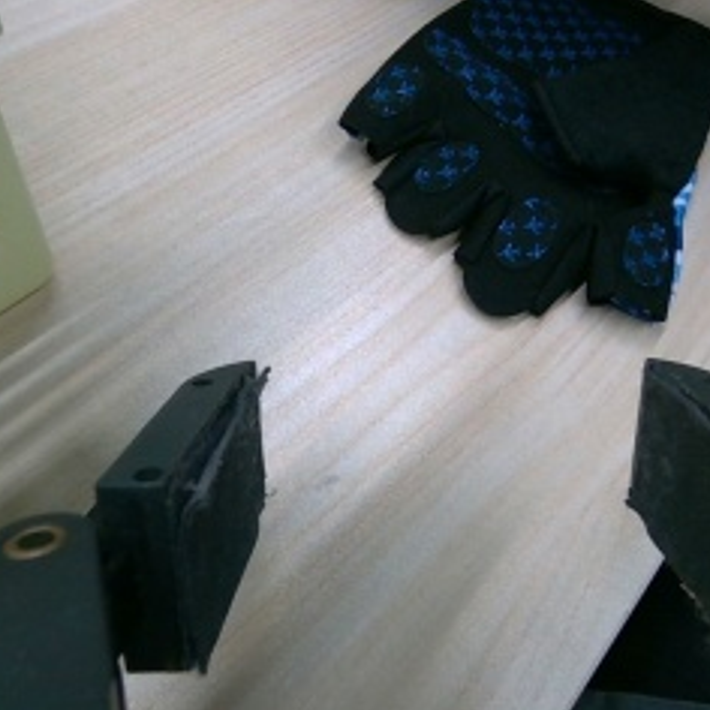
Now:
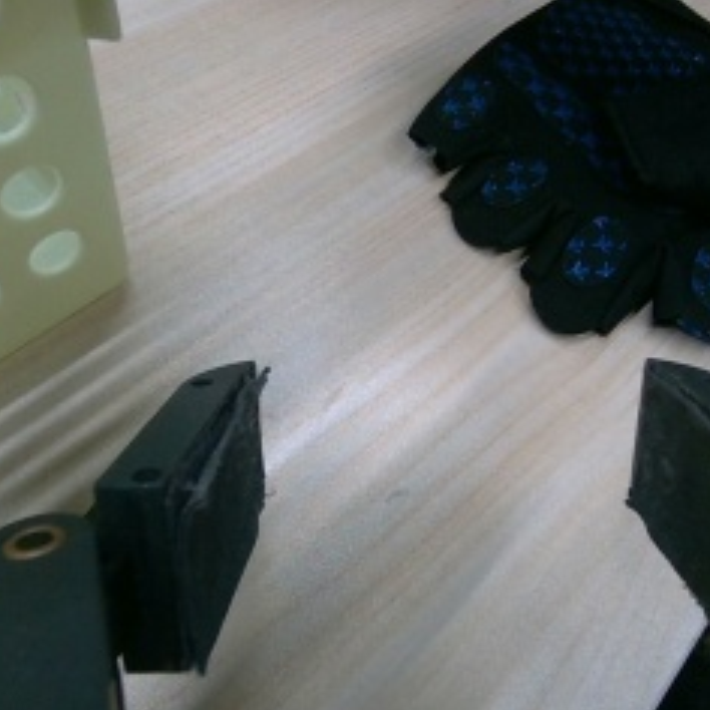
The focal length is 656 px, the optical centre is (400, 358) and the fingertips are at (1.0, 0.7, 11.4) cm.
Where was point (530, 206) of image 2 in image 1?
[463, 190]
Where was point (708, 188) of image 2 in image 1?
[641, 165]
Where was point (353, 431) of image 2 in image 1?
[285, 420]
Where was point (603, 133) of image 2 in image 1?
[535, 115]
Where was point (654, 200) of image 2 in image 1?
[586, 179]
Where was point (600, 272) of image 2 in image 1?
[531, 253]
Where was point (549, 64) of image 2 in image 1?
[482, 49]
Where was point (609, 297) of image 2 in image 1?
[542, 278]
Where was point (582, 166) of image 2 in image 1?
[514, 149]
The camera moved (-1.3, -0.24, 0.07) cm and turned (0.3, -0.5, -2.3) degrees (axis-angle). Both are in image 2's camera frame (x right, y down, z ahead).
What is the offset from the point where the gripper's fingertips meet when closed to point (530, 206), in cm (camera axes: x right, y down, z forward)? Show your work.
In image 1: (463, 190)
Lens distortion: small
Corrected for the turn = (463, 190) rotated by (-0.3, 0.5, 2.3) degrees = (475, 196)
Shift in x = 475 - 530 = -55 px
Pixels from centre = 475 - 400 = 75 px
Depth = (focal length * move right - pixels from centre * move ahead) / shift = (656 * (-1.3) - 75 * 0.07) / (-55) = (-852.8 - 5.25) / (-55) = -858.05 / (-55) = 15.6 cm
Right of the camera = (x - centre x) * depth / focal length = (530 - 400) * 15.6 / 656 = 3.1 cm
Down from the camera = (y - centre y) * depth / focal length = (206 - 358) * 15.6 / 656 = -3.6 cm
From the fingertips = (right, down, depth) - fingertips = (3.1, -3.6, 15.6) - (1.0, 0.7, 11.4) = (2.1, -4.3, 4.2) cm
If I closed now, would that point be between the fingertips? no
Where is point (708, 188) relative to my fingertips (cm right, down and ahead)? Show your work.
In image 1: (641, 165)
Lens distortion: small
Corrected for the turn = (641, 165) rotated by (-0.3, 0.5, 2.3) degrees = (655, 178)
Shift in x = 655 - 708 = -53 px
Pixels from centre = 655 - 400 = 255 px
Depth = (focal length * move right - pixels from centre * move ahead) / shift = (656 * (-1.3) - 255 * 0.07) / (-53) = (-852.8 - 17.85) / (-53) = -870.65 / (-53) = 16.4 cm
Right of the camera = (x - centre x) * depth / focal length = (708 - 400) * 16.4 / 656 = 7.7 cm
Down from the camera = (y - centre y) * depth / focal length = (188 - 358) * 16.4 / 656 = -4.2 cm
From the fingertips = (right, down, depth) - fingertips = (7.7, -4.2, 16.4) - (1.0, 0.7, 11.4) = (6.7, -4.9, 5.0) cm
If I closed now, would that point be between the fingertips? no
